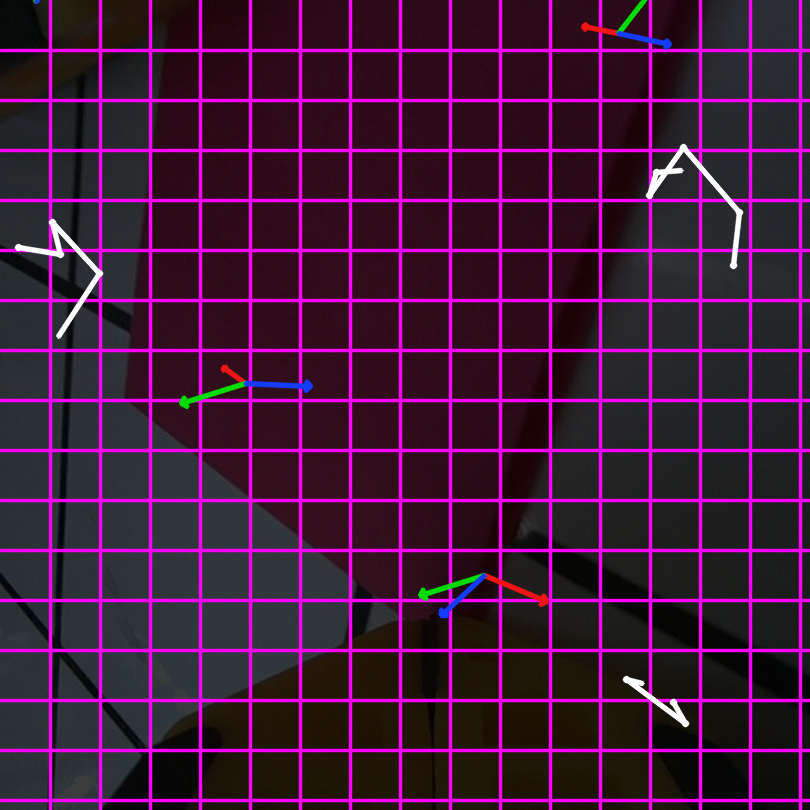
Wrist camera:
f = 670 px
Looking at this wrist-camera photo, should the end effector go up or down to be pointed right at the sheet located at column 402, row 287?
Up in the wrist-cam view.
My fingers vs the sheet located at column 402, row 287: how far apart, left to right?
For the sheet located at column 402, row 287: 0.4 centimeters left.
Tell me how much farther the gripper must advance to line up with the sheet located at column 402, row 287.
2.1 centimeters.
